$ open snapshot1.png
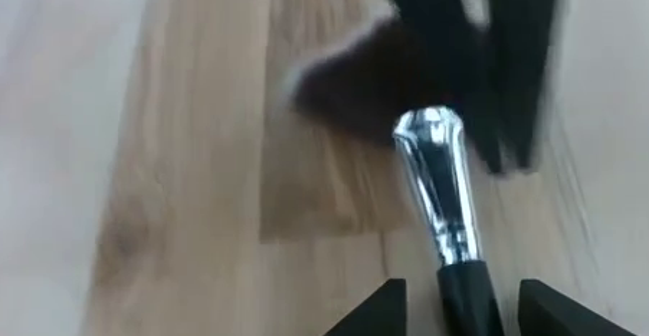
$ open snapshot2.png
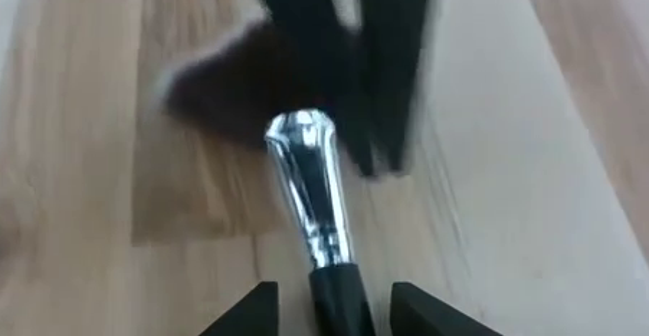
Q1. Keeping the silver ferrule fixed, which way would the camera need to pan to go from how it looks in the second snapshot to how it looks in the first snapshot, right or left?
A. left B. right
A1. A

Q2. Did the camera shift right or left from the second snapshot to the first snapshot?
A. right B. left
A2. B

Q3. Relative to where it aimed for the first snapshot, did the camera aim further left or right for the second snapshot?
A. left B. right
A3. B

